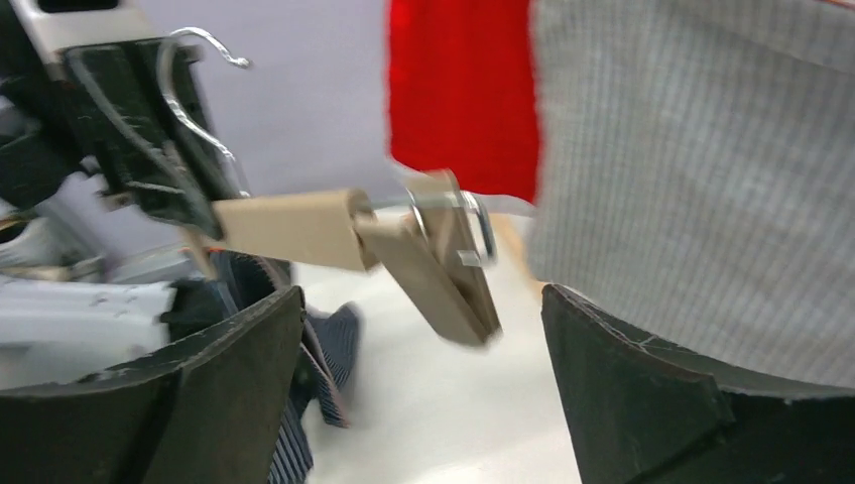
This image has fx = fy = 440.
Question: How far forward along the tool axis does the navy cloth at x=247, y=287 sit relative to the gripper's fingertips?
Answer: Around 10.3 cm.

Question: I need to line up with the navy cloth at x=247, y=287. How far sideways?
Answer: 13.5 cm to the left.

